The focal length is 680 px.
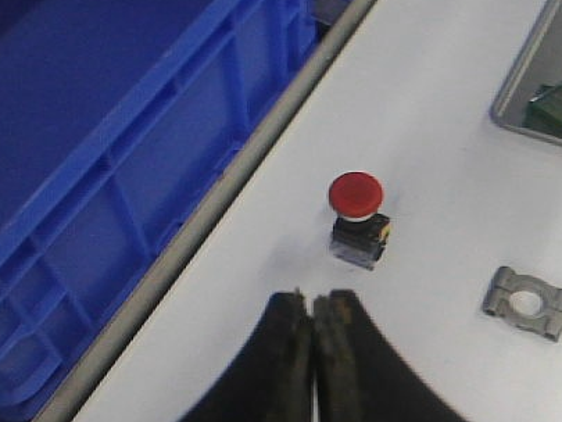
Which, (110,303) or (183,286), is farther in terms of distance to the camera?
(183,286)

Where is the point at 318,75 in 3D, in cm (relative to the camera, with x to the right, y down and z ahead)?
(3.4, -12.4, 61.9)

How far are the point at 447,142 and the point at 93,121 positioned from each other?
29.7 centimetres

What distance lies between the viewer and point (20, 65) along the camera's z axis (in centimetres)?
61.9

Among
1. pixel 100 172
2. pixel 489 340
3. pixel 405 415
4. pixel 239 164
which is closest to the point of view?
pixel 405 415

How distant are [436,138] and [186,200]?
0.216 m

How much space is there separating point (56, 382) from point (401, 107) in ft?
1.142

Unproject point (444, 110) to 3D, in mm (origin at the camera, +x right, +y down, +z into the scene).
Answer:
(142, -87, 585)

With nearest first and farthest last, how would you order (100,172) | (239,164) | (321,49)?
(100,172), (239,164), (321,49)

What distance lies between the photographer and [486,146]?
1.831 feet

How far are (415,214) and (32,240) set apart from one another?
290 millimetres

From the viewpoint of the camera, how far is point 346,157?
1.860 ft

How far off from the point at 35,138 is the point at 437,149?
33.3cm

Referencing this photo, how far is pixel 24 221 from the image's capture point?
1.111 ft

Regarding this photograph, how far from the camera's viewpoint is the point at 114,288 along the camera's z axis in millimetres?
468

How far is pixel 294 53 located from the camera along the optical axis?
575mm

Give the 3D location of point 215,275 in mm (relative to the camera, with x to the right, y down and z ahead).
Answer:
(-48, 48, 514)

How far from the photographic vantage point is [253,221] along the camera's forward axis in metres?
0.537

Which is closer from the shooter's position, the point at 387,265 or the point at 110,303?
the point at 110,303

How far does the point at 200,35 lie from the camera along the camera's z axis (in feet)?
1.314

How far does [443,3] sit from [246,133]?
25.9cm

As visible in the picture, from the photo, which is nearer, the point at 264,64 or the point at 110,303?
the point at 110,303

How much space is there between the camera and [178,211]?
1.642ft
